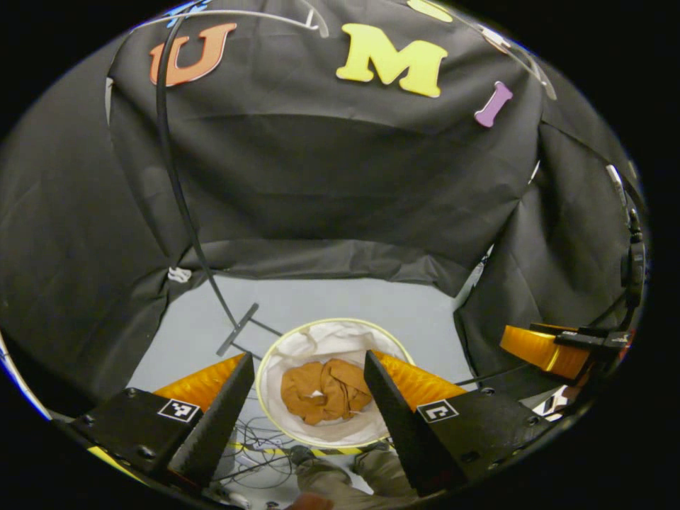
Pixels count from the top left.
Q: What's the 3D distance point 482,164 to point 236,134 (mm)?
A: ~746 mm
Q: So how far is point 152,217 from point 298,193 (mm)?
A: Somewhere around 540 mm.
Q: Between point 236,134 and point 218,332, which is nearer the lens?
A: I'd say point 236,134.
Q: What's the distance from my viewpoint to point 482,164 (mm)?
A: 568 mm, roughly.
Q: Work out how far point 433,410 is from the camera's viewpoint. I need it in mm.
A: Looks like 67 mm.
